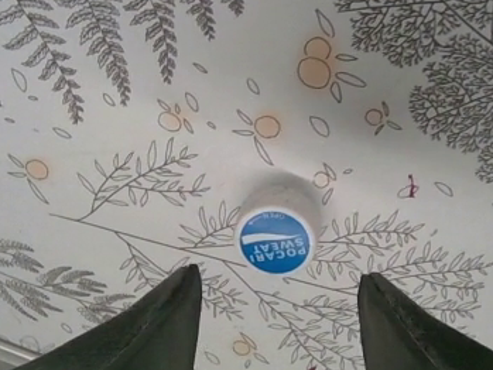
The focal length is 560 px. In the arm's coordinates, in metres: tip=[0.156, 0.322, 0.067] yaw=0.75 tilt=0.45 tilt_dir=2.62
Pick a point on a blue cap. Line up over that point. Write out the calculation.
Blue cap: pixel (276, 239)
Spot straight below the gripper: (296, 214)
Gap right in the picture ≈ -0.007 m
Gap up in the picture ≈ -0.010 m
Picture right, in the arm's axes = (cos(yaw), sin(yaw)) = (cos(0.75), sin(0.75)) = (0.732, 0.682)
Picture up, in the arm's axes = (-sin(yaw), cos(yaw)) = (-0.682, 0.732)
Move = gap right × picture right + gap up × picture up = -0.007 × (0.732, 0.682) + (-0.010) × (-0.682, 0.732) = (0.002, -0.012) m
Goal = tip + move = (0.156, 0.322) + (0.002, -0.012) = (0.158, 0.310) m
Distance to move = √(0.002² + (-0.012)²) = 0.012 m
Already lined up (within 0.02 m)? 0.012 < 0.02, so yes
